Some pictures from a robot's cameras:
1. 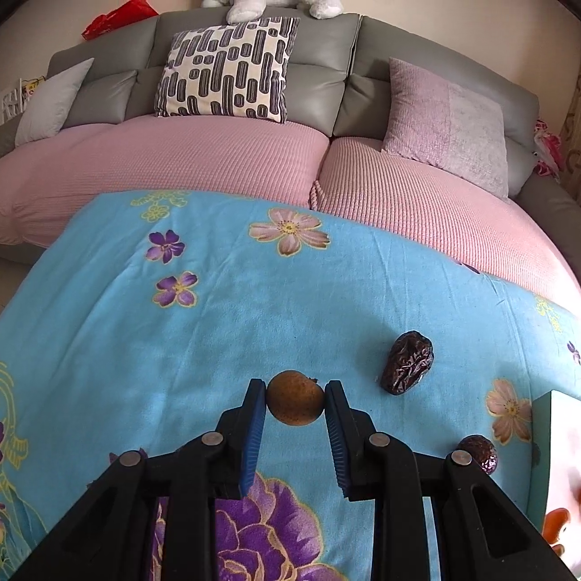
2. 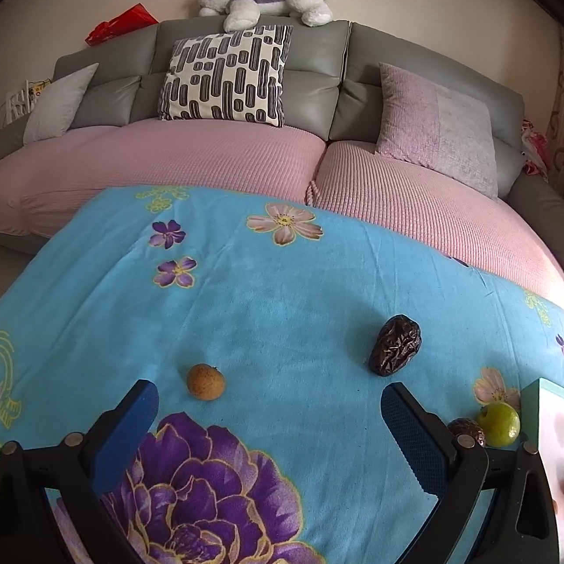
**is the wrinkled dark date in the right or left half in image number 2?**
right

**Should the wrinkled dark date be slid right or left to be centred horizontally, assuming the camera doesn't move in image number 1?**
left

